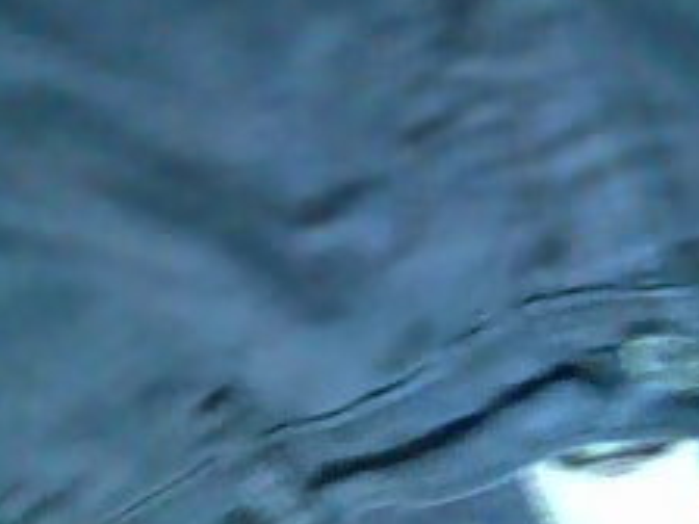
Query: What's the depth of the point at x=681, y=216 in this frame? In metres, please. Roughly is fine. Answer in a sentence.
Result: The camera is separated from the point at x=681, y=216 by 0.20 metres.
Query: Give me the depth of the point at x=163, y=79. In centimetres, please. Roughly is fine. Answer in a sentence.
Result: Looking through the camera, the point at x=163, y=79 is about 21 centimetres away.
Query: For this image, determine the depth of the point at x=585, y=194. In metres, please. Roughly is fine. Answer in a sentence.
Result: The depth of the point at x=585, y=194 is 0.20 metres.
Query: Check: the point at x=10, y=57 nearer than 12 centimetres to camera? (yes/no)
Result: no
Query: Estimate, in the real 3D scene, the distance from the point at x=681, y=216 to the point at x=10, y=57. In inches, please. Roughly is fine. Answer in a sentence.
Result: distance from the point at x=681, y=216 to the point at x=10, y=57 is roughly 6 inches
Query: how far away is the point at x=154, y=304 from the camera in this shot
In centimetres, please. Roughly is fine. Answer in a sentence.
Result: Measured from the camera, the point at x=154, y=304 is 23 centimetres away.
